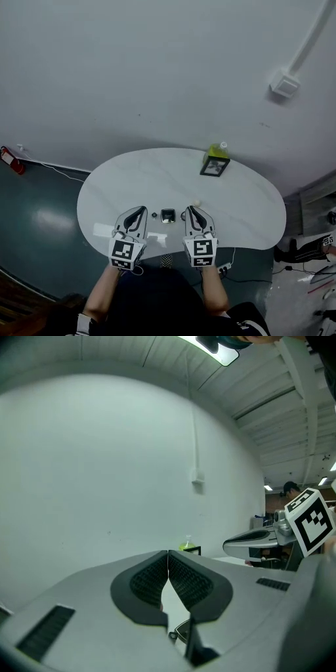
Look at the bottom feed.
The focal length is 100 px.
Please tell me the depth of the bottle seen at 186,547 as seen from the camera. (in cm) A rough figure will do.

51 centimetres.

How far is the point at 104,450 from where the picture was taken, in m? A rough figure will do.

Around 0.44 metres.

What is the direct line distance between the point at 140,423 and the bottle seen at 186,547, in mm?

I'd say 810 millimetres.

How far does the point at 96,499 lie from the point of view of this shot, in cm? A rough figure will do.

42 centimetres.

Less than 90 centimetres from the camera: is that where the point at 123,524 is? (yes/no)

yes

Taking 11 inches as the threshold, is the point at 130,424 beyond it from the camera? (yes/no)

yes

